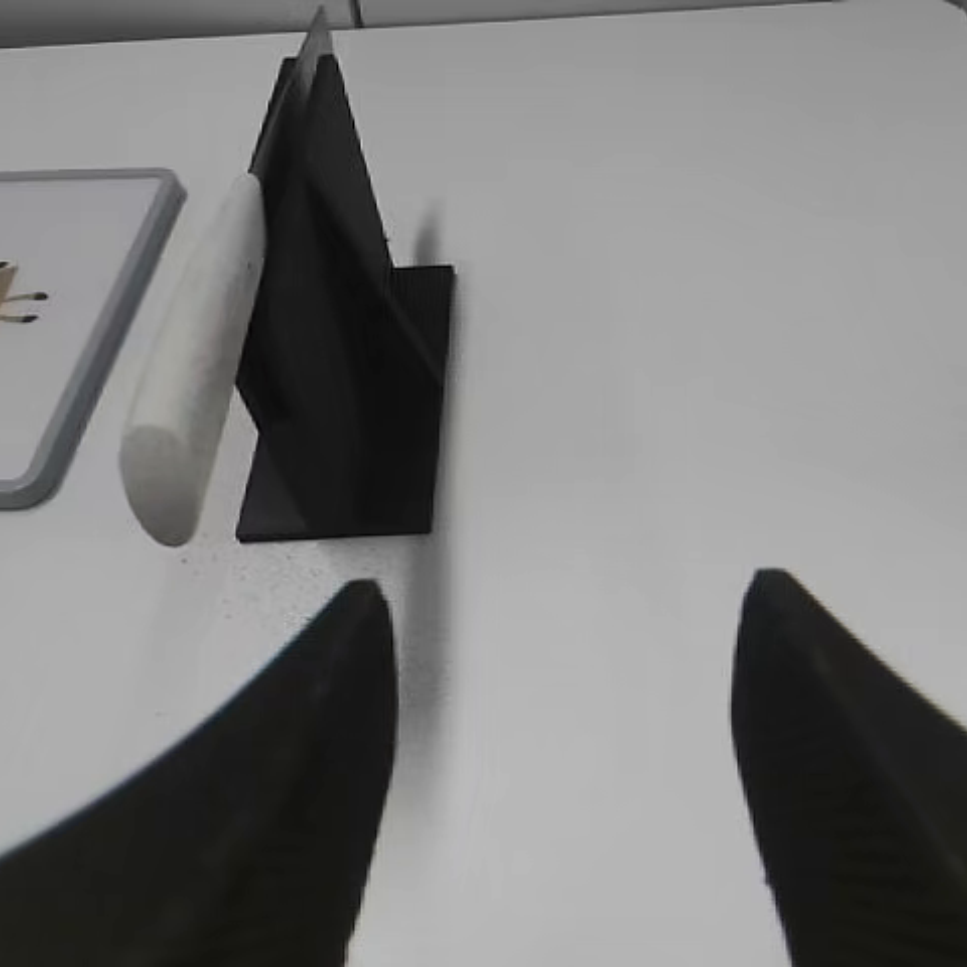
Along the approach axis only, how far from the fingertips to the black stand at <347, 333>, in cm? 27.5 cm
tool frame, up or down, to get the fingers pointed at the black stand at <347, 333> down
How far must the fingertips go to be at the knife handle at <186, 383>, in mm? 170 mm
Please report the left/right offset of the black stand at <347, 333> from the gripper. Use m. 0.082 m to the left
